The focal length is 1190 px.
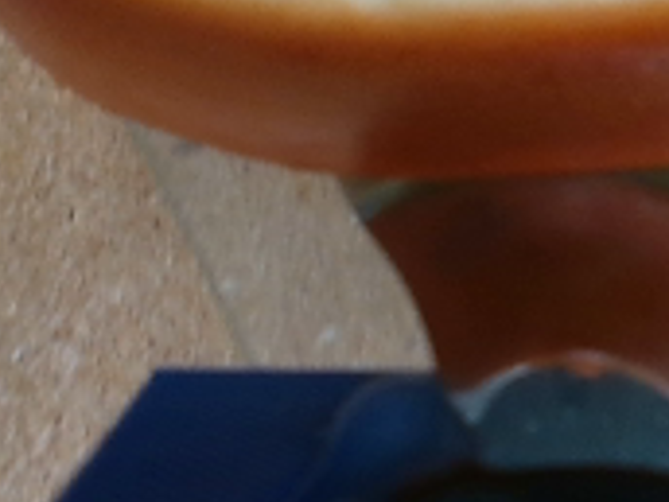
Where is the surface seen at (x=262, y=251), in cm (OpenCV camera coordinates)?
(-1.5, 0.0, 25.1)

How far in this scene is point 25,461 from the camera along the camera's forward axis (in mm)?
253

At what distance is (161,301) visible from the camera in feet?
0.833

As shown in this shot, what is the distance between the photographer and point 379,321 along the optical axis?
0.242 m

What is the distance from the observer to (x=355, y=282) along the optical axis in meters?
0.245

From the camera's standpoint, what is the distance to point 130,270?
25.7 centimetres

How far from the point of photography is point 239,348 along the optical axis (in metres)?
0.248

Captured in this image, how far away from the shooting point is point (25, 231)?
265 mm

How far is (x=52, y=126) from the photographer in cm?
26.8

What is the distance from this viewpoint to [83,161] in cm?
26.5
